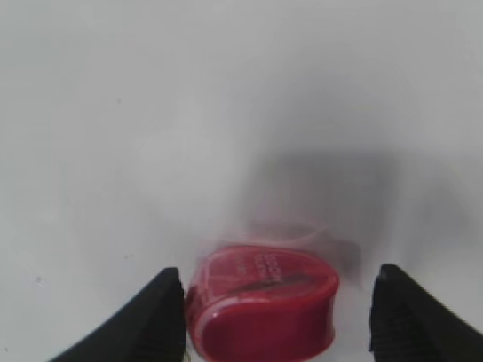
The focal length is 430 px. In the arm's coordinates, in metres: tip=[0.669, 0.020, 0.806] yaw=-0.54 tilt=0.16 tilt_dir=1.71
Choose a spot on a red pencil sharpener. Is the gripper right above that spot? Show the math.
Red pencil sharpener: pixel (262, 305)
Going straight down, the gripper lands at: (275, 278)
Gap right in the image ~ -0.002 m
Gap up in the image ~ 0.003 m
Image right, in the arm's axes = (cos(yaw), sin(yaw)) = (cos(-0.54), sin(-0.54)) = (0.858, -0.514)
Image up, in the arm's axes = (-sin(yaw), cos(yaw)) = (0.514, 0.858)
Move = gap right * image right + gap up * image up = -0.002 * (0.858, -0.514) + 0.003 * (0.514, 0.858) = (0.000, 0.004) m
New position = tip + move = (0.669, 0.020) + (0.000, 0.004) = (0.669, 0.024) m
Length of the move = sqrt(0.000**2 + 0.004**2) = 0.004 m
Lined up (within 0.02 m)? 0.004 < 0.02, so yes
